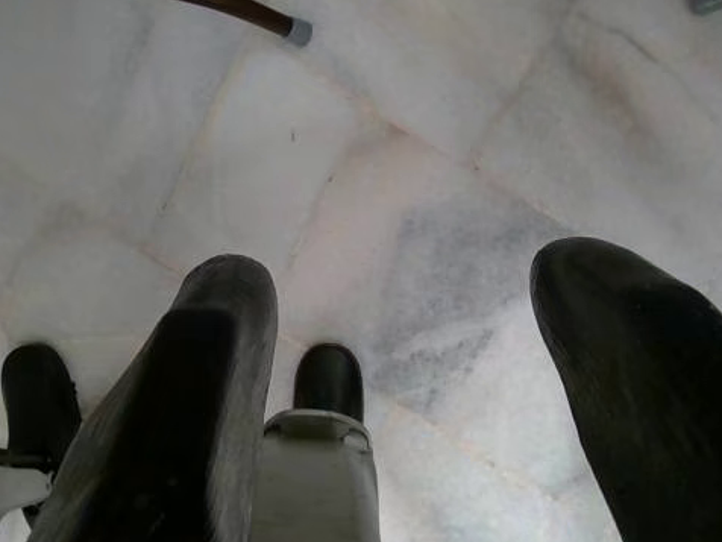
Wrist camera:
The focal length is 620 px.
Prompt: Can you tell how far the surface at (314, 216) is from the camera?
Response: 651 millimeters

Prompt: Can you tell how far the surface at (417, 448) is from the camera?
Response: 654 millimeters

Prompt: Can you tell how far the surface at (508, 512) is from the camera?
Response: 656 millimeters

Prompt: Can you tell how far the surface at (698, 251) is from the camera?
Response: 663 millimeters

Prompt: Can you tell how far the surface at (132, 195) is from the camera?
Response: 647 millimeters

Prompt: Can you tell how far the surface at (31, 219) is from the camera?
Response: 645 millimeters

